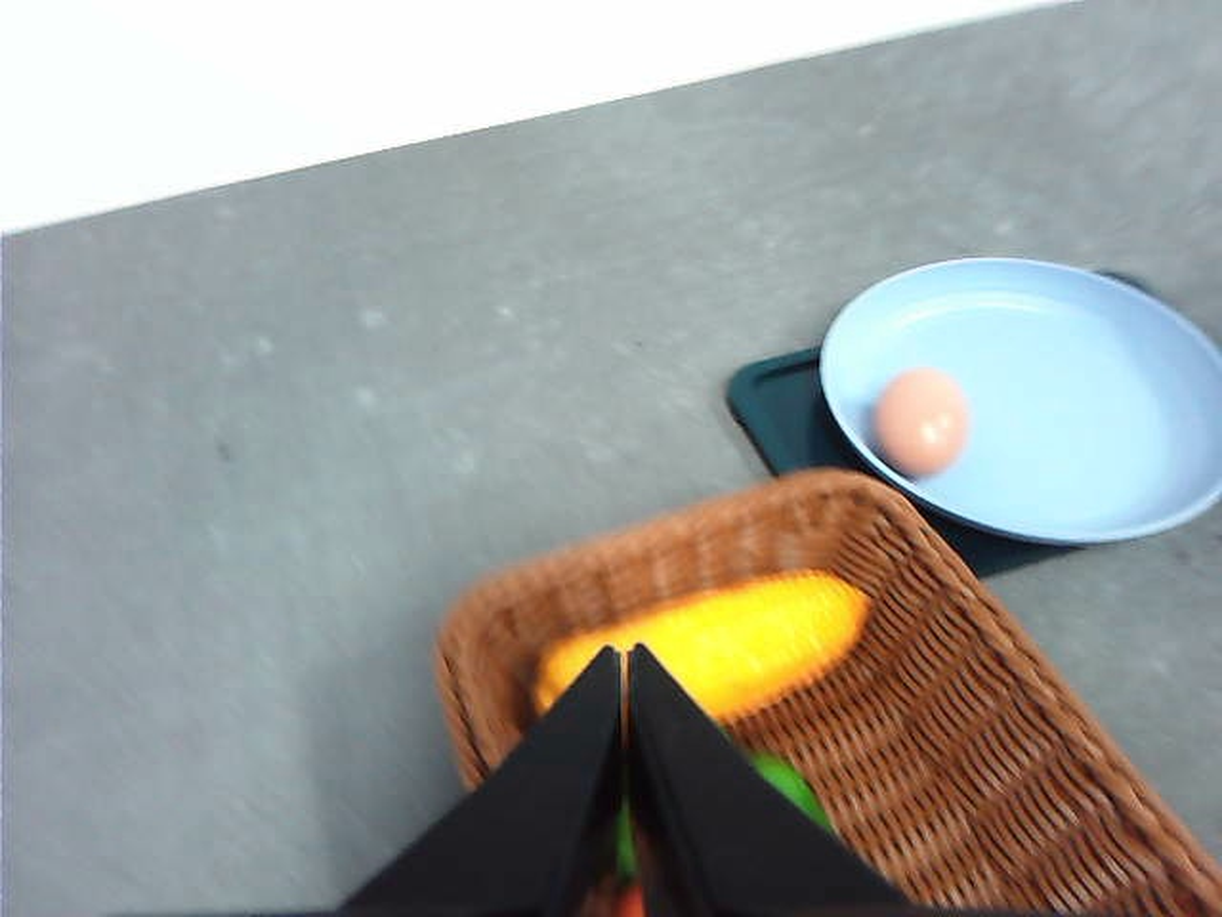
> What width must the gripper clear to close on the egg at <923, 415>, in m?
0.046 metres.
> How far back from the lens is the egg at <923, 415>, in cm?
43.3 centimetres.
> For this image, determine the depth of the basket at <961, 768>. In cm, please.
32.7 centimetres.
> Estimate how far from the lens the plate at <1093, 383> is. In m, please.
0.491 metres.
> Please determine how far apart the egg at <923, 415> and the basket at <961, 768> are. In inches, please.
6.9 inches.
